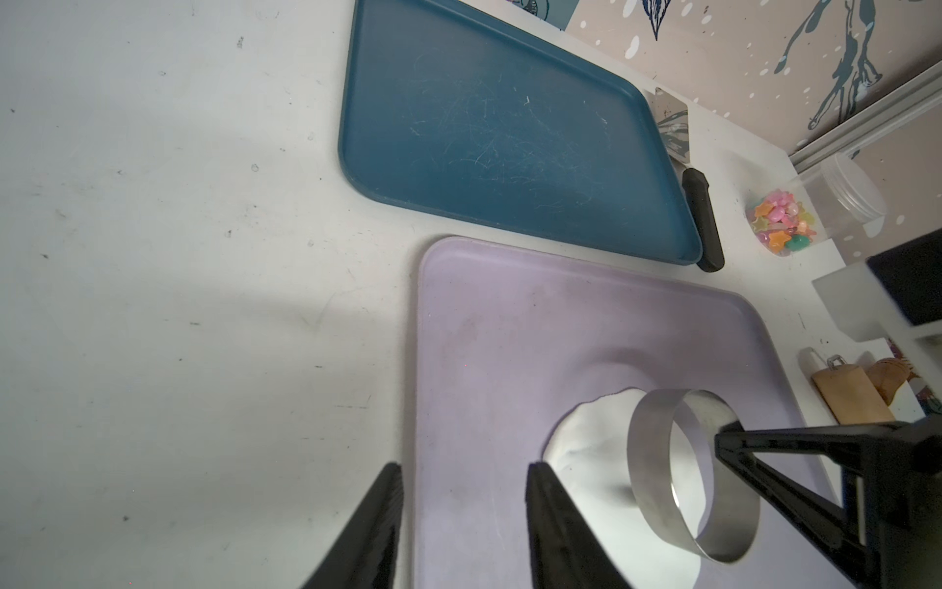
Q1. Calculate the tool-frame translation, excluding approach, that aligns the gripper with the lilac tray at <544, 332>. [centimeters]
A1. 5.9 centimeters to the right; 5.1 centimeters down

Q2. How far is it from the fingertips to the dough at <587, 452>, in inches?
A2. 6.2 inches

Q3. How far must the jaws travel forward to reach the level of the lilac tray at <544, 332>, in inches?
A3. 5.7 inches

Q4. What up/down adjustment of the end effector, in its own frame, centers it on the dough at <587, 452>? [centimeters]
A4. 10.3 centimeters down

